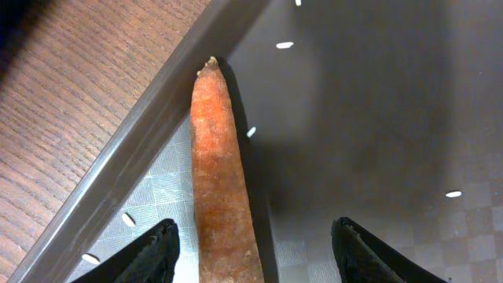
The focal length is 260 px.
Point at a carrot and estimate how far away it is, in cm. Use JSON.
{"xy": [229, 259], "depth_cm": 8.9}
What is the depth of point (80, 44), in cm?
11.0
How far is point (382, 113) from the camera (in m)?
0.112
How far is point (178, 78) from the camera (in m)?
0.107
